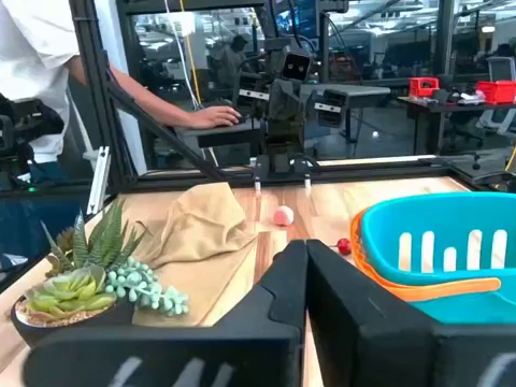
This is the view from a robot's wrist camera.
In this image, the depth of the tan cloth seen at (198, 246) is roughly nineteen inches.
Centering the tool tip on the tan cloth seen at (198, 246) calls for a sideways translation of five inches to the left.
